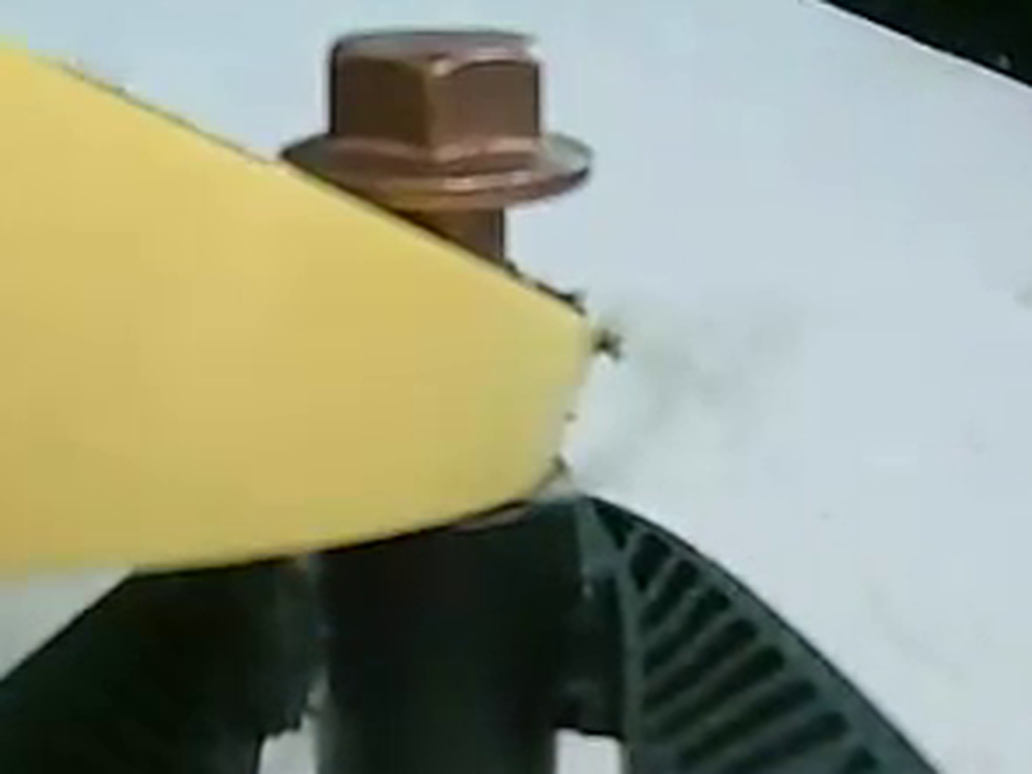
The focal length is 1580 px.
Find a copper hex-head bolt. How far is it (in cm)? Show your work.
Location: (432, 134)
Endpoints: (330, 63), (579, 183)
Apparent span = √((579 − 330)² + (183 − 63)²) = 276 px
Physical span ≈ 2.3 cm
Depth = focal length × physical span ÷ apparent span = 1580 × 2.3 ÷ 276 = 13.2 cm
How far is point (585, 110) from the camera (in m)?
0.405
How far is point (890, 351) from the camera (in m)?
0.343
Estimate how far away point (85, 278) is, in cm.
7.8
